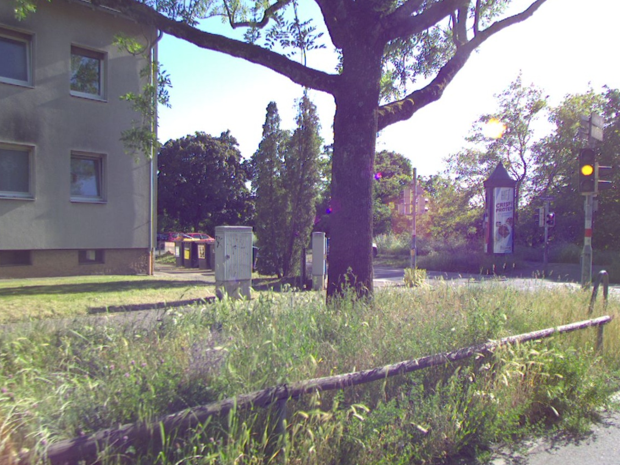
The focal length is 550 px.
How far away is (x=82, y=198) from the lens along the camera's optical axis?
14.5 m

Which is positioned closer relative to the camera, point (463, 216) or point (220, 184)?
point (463, 216)

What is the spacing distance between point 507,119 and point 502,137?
6.80 feet

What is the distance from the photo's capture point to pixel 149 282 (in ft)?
41.1

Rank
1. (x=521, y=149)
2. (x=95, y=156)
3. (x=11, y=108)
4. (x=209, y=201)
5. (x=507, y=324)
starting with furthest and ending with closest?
(x=209, y=201), (x=521, y=149), (x=95, y=156), (x=11, y=108), (x=507, y=324)

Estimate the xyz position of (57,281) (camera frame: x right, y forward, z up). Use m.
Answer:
(-5.81, 12.18, -1.07)

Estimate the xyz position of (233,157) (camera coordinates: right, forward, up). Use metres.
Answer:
(-7.95, 55.82, 7.43)

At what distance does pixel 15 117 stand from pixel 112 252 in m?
4.24

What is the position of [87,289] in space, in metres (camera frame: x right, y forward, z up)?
(-4.58, 10.91, -1.12)

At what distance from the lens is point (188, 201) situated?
55413 millimetres

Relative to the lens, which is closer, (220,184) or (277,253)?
(277,253)

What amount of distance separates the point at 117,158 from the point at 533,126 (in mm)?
31451

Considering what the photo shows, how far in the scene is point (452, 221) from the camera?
42.6m

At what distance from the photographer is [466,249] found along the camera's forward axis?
99.4ft

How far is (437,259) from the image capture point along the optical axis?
98.0 ft

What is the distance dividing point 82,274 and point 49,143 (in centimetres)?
340

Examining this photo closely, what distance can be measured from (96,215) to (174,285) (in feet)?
13.5

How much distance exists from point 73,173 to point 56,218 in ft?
4.67

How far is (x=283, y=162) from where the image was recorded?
53.1ft

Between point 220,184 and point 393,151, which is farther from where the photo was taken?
point 393,151

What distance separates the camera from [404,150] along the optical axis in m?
60.7

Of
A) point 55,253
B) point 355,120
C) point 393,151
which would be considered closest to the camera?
point 355,120

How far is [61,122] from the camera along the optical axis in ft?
46.1
